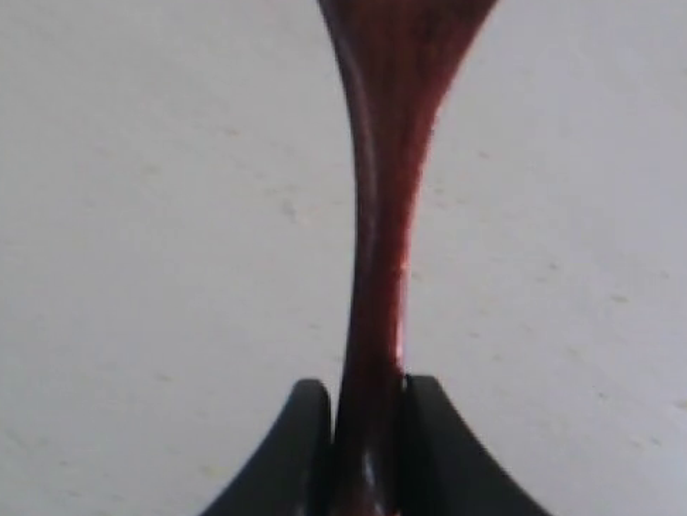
[request] what is distance of the spot at pixel column 173, row 430 to the camera
[reply] 209 millimetres
[request] The spot at pixel column 542, row 246 is how far from the camera?
[reply] 215 millimetres
[request] If you stretched a string from the spot at pixel column 323, row 226 straight to the spot at pixel column 231, row 228, how long would it be?
[reply] 26 millimetres
[request] What's the distance from my viewpoint to the spot at pixel column 673, row 222?
[reply] 221 millimetres
[request] Find the distance between the spot at pixel column 65, row 77 and the camera.
[reply] 180 millimetres
[request] Estimate the distance from the camera to the spot at pixel column 331, row 19.
[reply] 96 millimetres
[request] How far does the spot at pixel column 231, row 228 lie from the point of view of this shot?
[reply] 197 millimetres
[request] Measure the straight-line distance from the spot at pixel column 542, row 246 to the spot at pixel column 331, row 19.
[reply] 138 millimetres
